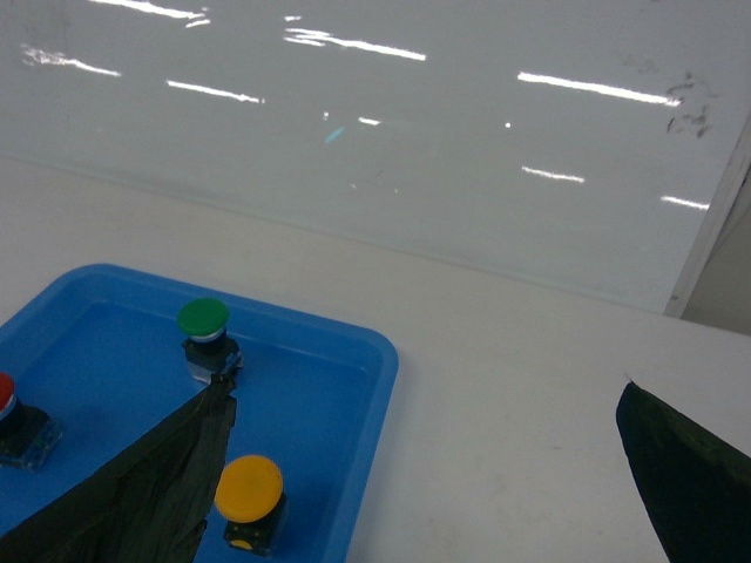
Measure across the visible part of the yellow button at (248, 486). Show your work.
Physical span ~ 3.6 cm
Edge pixels: (248, 455), (248, 521)
Span in pixels = 521 - 455 = 66 px
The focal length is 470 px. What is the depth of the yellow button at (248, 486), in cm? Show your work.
Distance = focal length * physical span / span in pixels = 470 * 3.6 / 66 = 25.6 cm
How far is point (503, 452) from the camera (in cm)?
37.7
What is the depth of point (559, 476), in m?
0.37
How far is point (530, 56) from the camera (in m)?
0.48
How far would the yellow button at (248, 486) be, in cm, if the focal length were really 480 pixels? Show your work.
Distance = focal length * physical span / span in pixels = 480 * 3.6 / 66 = 26.2 cm
